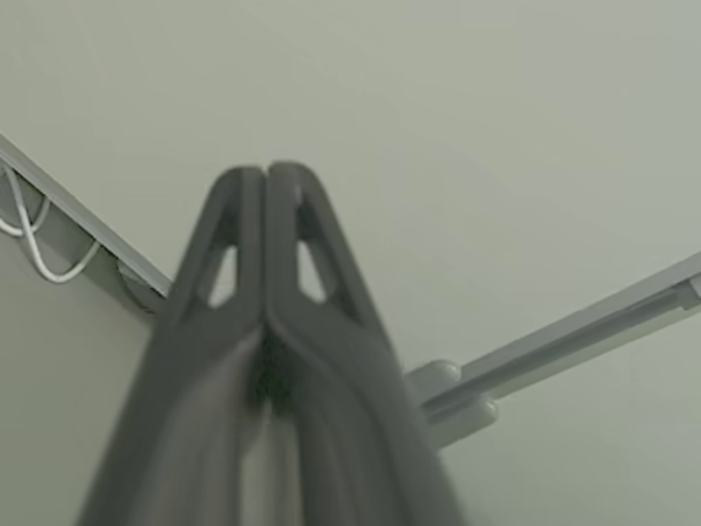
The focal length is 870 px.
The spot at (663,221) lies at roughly 84.7 cm from the camera.
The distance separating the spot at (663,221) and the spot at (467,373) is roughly 27.1 cm.
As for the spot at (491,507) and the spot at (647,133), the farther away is the spot at (491,507).
